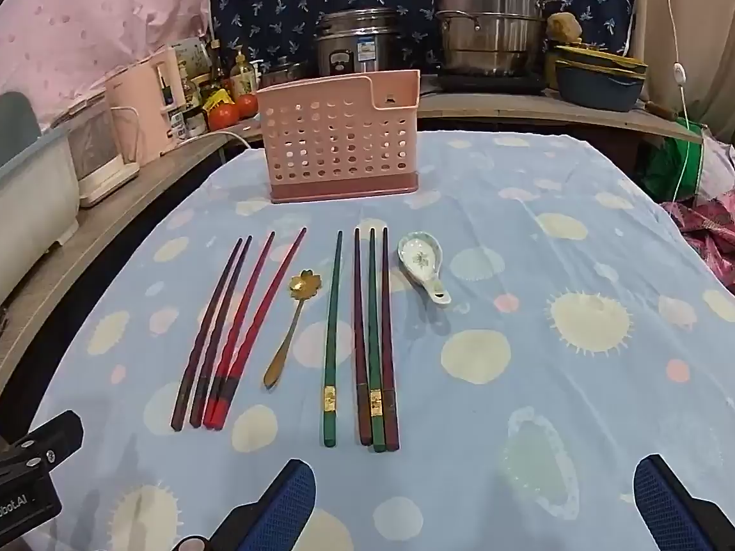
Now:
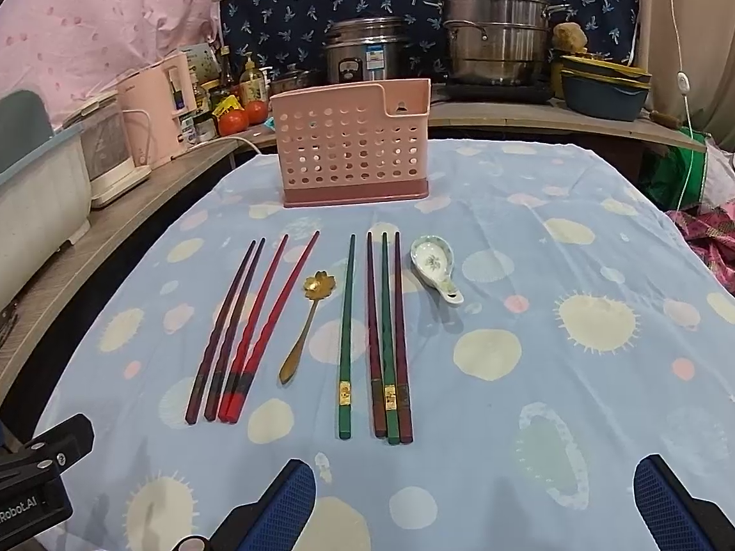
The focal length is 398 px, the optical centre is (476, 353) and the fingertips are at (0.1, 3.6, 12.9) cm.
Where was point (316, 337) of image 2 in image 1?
[301, 339]
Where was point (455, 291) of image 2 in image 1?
[443, 290]
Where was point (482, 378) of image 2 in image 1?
[470, 381]
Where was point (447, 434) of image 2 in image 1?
[433, 441]
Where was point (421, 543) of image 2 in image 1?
out of view
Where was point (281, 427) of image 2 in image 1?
[265, 434]
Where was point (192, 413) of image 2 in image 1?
[177, 419]
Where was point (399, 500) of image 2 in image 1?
[384, 510]
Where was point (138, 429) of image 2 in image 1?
[123, 436]
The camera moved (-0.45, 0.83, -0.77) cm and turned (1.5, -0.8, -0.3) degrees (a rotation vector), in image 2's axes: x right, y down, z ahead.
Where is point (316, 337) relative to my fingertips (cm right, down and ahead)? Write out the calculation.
Match in image 1: (301, 339)
Lens distortion: small
With the camera's turn undone = (301, 339) rotated by (-1.5, 0.8, 0.3) degrees = (308, 349)
Parallax in y = 349 - 337 = 12 px
Pixels from centre = 349 - 353 = -4 px
Depth = (focal length * move down - pixels from centre * move ahead) / parallax = (398 * 0.83 - (-4) * (-0.77)) / 12 = (330.34 - 3.08) / 12 = 327.26 / 12 = 27.3 cm
Right of the camera: about -11.6 cm
Down from the camera: about -1.2 cm
Offset = (right, down, depth) - fingertips = (-11.6, -1.2, 27.3) - (0.1, 3.6, 12.9) = (-11.7, -4.8, 14.4) cm
Would closing now pinch that exact spot? no
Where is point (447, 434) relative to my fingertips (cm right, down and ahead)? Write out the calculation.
Match in image 1: (433, 441)
Lens distortion: small
With the camera's turn undone = (433, 441) rotated by (-1.5, 0.8, 0.3) degrees = (438, 452)
Parallax in y = 452 - 434 = 18 px
Pixels from centre = 452 - 353 = 99 px
Depth = (focal length * move down - pixels from centre * move ahead) / parallax = (398 * 0.83 - 99 * (-0.77)) / 18 = (330.34 - (-76.23)) / 18 = 406.57 / 18 = 22.6 cm
Right of the camera = (x - centre x) * depth / focal length = (447 - 476) * 22.6 / 398 = -1.6 cm
Down from the camera = (y - centre y) * depth / focal length = (434 - 353) * 22.6 / 398 = 4.6 cm
Offset = (right, down, depth) - fingertips = (-1.6, 4.6, 22.6) - (0.1, 3.6, 12.9) = (-1.7, 1.0, 9.7) cm
Would closing now pinch that exact spot? no
